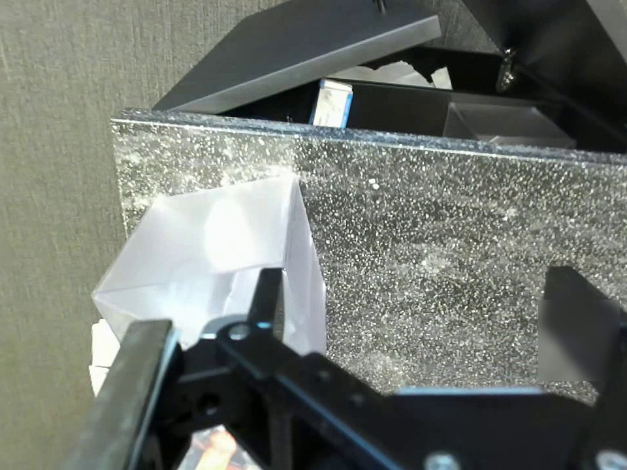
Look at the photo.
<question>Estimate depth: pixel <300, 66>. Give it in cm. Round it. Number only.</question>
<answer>46</answer>
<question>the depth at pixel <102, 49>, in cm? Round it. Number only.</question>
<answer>124</answer>
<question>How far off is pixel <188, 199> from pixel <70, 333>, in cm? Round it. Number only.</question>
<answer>152</answer>
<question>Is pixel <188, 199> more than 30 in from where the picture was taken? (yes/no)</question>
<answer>no</answer>
